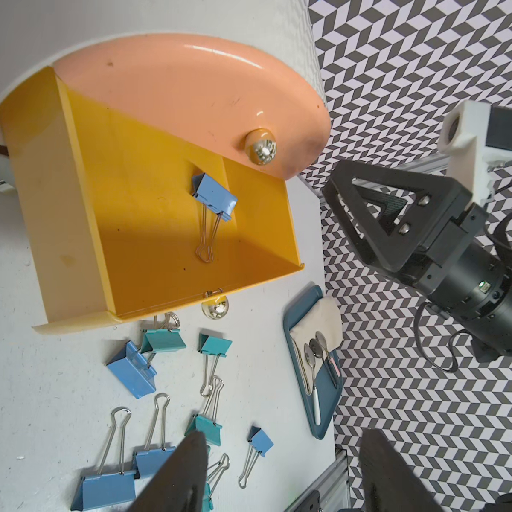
the blue binder clip seen at x=105, y=489 side relative to gripper (left/right): left
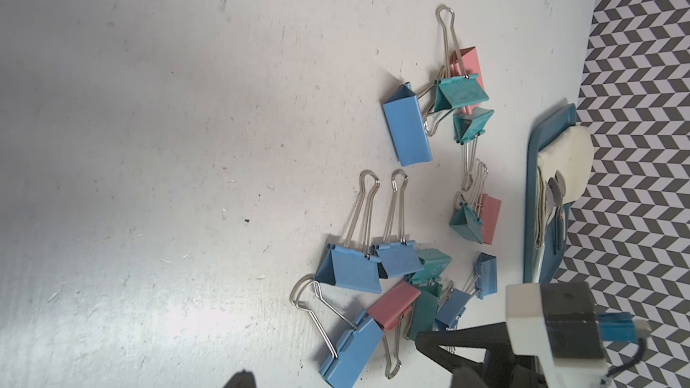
the pink clip seen at x=393, y=304 side relative to gripper (left/right): right
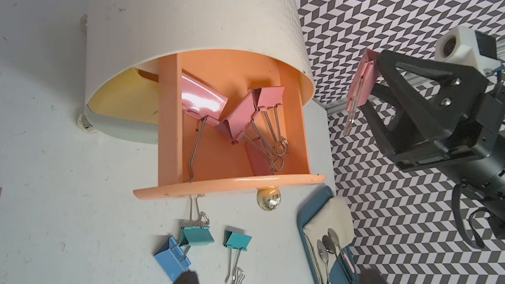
the pink binder clip seen at x=366, y=75 side relative to gripper (left/right): right
